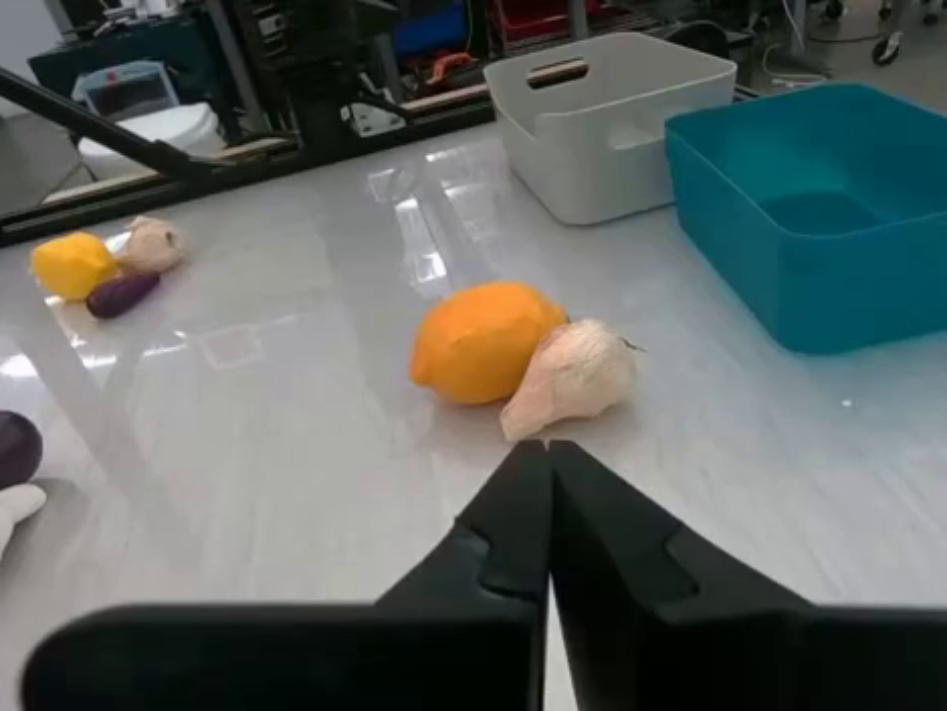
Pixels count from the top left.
### Which sideways direction should the gripper take to line up with the beige bulb at (562, 374)?
right

### To line the gripper up with the orange fruit at (485, 342) along the image's horizontal axis, should it move left or right?
left

